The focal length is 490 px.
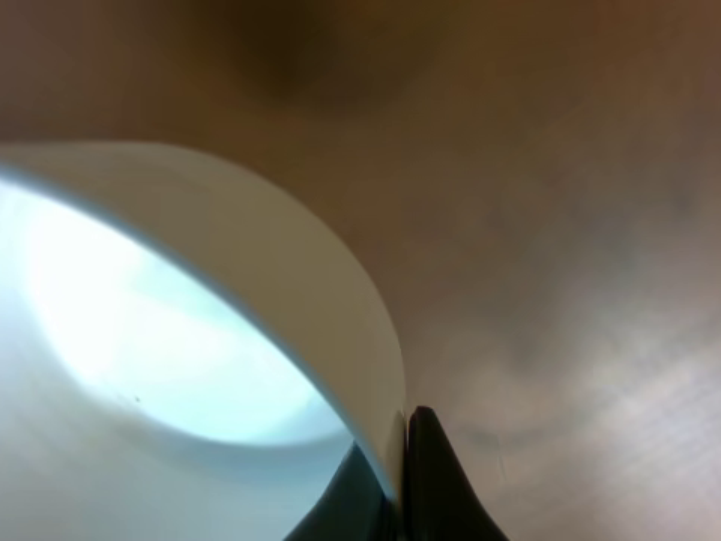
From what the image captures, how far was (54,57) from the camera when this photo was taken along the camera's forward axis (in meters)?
0.295

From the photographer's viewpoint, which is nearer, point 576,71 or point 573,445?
point 576,71

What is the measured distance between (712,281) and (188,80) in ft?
0.941

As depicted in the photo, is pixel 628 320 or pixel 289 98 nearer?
pixel 628 320

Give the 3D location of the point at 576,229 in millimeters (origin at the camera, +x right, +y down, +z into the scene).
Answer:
(105, -20, 229)

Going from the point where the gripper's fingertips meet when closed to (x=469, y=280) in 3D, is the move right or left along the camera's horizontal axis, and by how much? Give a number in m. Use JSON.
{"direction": "right", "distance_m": 0.051}

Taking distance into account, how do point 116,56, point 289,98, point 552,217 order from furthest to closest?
point 116,56
point 289,98
point 552,217

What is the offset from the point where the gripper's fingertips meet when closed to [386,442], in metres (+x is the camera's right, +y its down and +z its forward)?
(-0.003, -0.006, -0.014)

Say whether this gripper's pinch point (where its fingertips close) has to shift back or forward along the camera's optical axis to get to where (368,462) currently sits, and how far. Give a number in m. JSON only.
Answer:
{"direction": "back", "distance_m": 0.021}

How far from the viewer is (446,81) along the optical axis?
229mm

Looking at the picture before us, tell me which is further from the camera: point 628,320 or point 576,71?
point 628,320

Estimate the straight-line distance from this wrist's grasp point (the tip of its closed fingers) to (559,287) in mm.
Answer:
176

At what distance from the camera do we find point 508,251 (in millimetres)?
243

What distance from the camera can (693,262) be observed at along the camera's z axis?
216mm

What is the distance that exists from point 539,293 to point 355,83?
0.142 m

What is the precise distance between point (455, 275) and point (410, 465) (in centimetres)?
19.1

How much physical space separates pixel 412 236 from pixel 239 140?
4.30 inches

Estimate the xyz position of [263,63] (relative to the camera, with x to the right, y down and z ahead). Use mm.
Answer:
(-50, -107, 255)

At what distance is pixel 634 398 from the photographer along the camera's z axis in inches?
9.63

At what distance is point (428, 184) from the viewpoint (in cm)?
24.6

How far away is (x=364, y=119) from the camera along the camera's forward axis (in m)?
0.247

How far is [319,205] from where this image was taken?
26.9 centimetres

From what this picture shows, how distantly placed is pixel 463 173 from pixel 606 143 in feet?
0.219

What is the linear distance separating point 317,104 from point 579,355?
189mm

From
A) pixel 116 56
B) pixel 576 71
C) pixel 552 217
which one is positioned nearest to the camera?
pixel 576 71

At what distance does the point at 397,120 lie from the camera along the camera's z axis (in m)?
0.242

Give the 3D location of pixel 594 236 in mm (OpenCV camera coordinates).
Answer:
(113, -16, 228)
